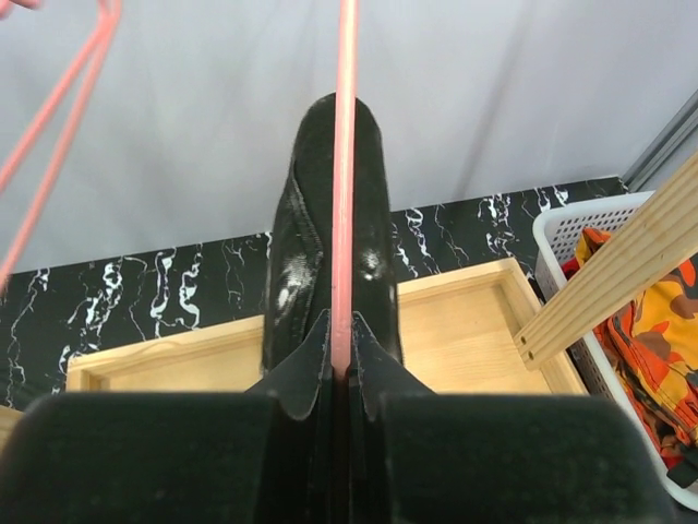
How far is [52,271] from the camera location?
59.8cm

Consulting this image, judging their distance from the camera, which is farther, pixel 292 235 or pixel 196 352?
pixel 196 352

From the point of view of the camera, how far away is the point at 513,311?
0.575 m

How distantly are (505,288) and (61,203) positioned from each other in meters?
0.576

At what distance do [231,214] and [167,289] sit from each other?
0.138 m

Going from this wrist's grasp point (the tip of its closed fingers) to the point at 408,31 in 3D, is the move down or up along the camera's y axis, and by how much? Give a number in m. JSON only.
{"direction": "up", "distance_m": 0.250}

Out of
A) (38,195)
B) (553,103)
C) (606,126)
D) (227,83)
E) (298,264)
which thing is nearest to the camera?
(298,264)

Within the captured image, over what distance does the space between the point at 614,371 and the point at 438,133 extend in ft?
1.121

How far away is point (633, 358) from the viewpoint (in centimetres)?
43.2

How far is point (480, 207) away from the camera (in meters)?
0.681

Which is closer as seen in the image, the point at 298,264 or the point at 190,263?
the point at 298,264

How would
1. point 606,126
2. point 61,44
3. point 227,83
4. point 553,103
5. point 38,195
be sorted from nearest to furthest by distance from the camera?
1. point 61,44
2. point 227,83
3. point 38,195
4. point 553,103
5. point 606,126

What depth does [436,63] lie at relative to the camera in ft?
1.494

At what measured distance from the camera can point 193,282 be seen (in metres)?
0.597

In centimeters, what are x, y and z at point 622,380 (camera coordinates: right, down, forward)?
(28.5, 12.0, 44.2)

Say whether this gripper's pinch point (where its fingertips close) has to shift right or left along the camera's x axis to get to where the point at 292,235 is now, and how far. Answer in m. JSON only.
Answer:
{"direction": "left", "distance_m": 0.023}

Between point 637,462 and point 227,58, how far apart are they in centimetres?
44.3

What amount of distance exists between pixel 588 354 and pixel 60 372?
627mm

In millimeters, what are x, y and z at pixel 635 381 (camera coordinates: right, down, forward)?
(295, 120, 436)

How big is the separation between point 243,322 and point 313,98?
0.271 metres

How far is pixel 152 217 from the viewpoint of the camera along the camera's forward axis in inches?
22.09

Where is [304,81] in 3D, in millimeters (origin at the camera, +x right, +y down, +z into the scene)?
(-47, -191, 437)

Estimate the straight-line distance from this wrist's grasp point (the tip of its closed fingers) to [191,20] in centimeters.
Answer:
33.9

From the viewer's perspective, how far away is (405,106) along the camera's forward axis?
49.6cm

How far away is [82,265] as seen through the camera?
0.604 meters

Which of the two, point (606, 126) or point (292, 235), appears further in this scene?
point (606, 126)

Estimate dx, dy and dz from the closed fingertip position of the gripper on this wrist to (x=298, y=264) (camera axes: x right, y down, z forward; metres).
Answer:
(-0.020, -0.020, 0.030)
